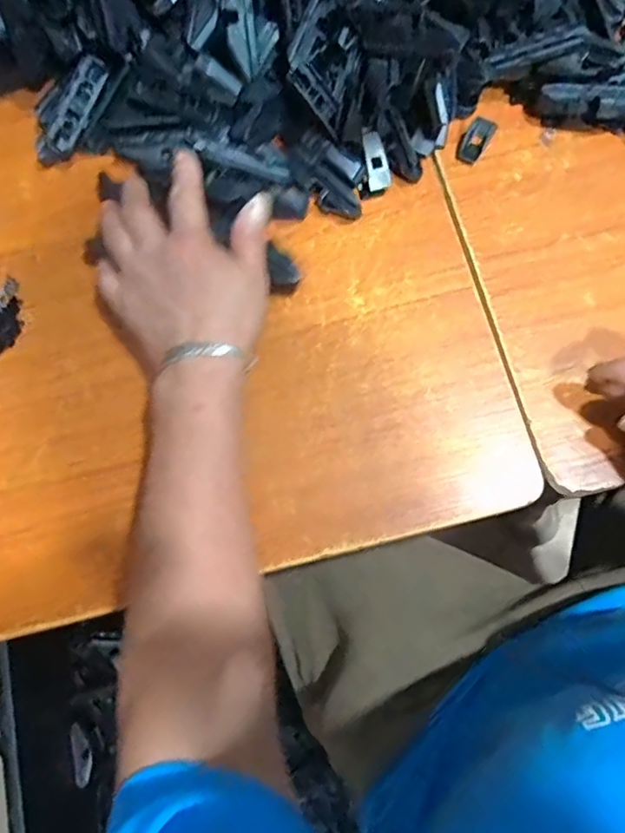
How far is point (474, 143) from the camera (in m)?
0.419
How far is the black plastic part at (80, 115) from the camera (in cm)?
41.8
